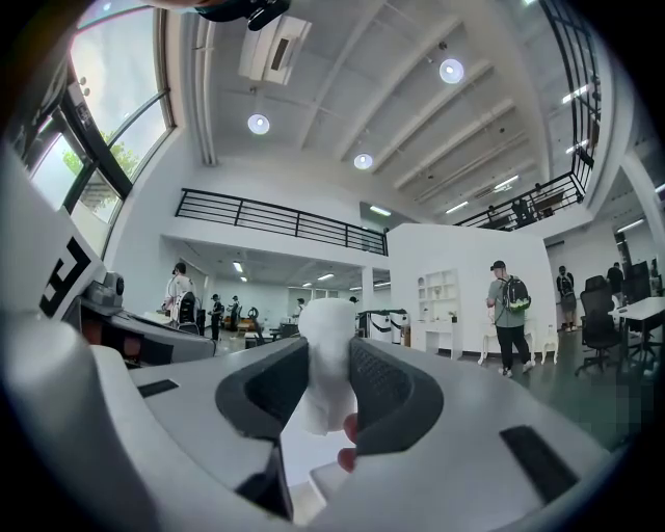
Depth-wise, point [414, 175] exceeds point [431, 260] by 1.49m.
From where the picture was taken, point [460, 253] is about 2.86m away.
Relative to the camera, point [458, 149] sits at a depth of 3.62m.
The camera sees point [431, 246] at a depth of 3.50m.
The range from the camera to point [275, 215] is 3.71m.
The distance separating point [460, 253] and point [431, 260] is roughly 0.72m.
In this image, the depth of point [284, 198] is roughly 3.91m.
